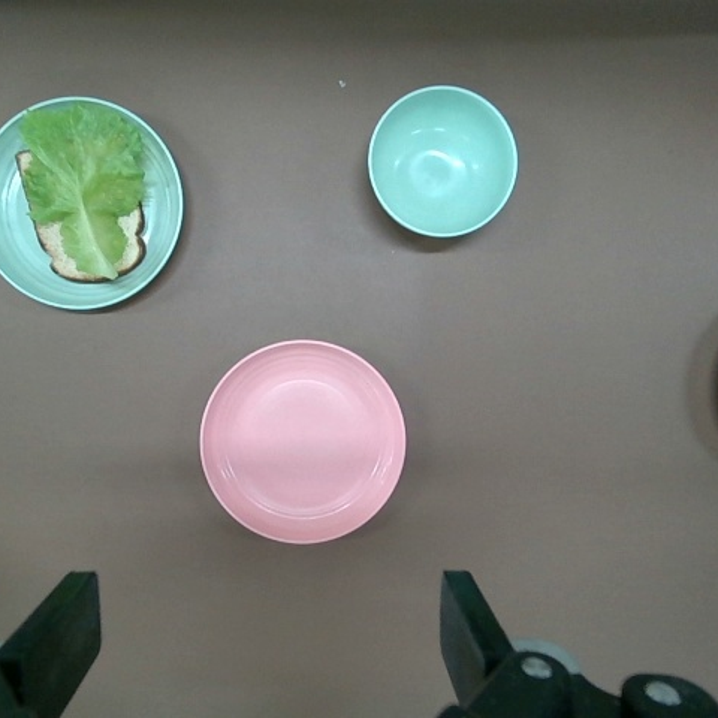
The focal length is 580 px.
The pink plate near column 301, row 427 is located 411 millimetres from the end effector's fingertips.
